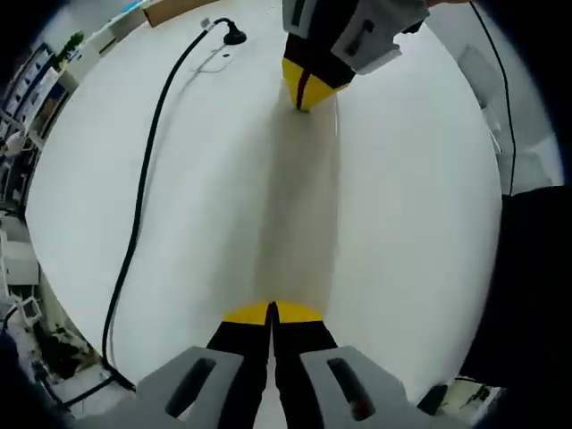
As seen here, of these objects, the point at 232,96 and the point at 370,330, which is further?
the point at 232,96

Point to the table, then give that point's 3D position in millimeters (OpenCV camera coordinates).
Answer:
(402,222), at (123, 7, 156)

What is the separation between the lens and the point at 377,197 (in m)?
0.160

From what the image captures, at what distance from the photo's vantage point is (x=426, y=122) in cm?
17.8

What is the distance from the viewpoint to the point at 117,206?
15.9 cm

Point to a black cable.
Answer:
(143,180)

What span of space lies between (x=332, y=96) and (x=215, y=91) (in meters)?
0.137

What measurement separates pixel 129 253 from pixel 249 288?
13.2 centimetres

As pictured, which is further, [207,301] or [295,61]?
[207,301]

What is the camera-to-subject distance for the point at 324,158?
166mm

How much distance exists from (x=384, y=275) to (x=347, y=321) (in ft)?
0.178

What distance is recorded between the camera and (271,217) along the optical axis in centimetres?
15.8

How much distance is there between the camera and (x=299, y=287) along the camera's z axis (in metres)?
0.149

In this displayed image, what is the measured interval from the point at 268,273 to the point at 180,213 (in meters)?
0.097

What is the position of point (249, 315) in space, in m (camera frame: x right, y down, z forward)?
(-0.015, 0.053, 0.090)

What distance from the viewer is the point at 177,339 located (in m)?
0.140

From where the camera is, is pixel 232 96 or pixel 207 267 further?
pixel 232 96

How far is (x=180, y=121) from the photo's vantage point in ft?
0.571

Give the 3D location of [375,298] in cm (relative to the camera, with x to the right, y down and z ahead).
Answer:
(9.1, 7.6, 14.6)
